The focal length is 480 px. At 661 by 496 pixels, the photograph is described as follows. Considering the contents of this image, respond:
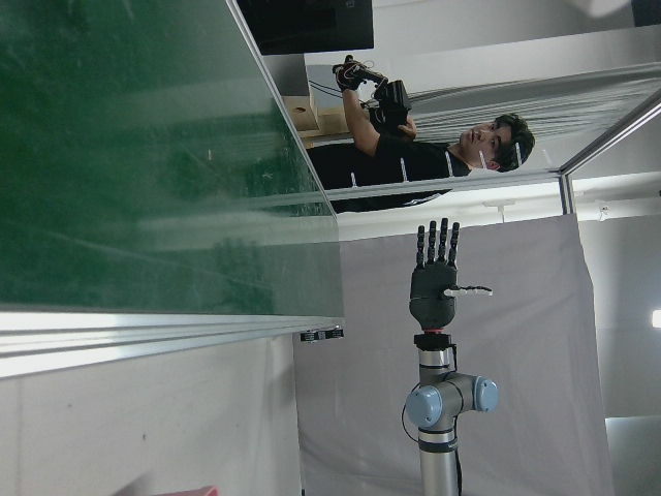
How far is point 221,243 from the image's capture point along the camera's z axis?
31.6 cm

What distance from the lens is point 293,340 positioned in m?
1.567

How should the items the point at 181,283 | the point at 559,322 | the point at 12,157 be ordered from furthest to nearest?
the point at 559,322 > the point at 181,283 > the point at 12,157

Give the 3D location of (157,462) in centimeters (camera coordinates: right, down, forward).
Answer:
(-22.6, 27.8, 61.6)

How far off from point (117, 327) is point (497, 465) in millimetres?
1509

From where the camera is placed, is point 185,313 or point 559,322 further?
point 559,322

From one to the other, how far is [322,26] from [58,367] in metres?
1.028

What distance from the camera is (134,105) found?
0.211 metres

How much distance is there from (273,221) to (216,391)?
18.68 inches

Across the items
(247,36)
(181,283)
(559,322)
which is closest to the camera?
(181,283)

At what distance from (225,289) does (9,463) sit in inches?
9.65

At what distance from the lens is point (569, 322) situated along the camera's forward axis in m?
1.466

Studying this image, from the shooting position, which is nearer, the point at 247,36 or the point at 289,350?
the point at 247,36

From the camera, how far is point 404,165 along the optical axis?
1761 mm

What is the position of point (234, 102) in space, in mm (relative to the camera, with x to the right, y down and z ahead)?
(-77, -115, 377)

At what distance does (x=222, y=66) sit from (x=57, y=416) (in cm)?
34.9

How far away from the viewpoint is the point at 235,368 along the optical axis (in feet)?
3.136

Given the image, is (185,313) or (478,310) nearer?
(185,313)

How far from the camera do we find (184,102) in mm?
269

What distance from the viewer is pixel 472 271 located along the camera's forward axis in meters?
1.530

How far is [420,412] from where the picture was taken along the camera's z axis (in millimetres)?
986

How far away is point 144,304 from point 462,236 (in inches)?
56.64

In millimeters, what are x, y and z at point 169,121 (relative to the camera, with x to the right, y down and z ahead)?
(-84, -66, 248)
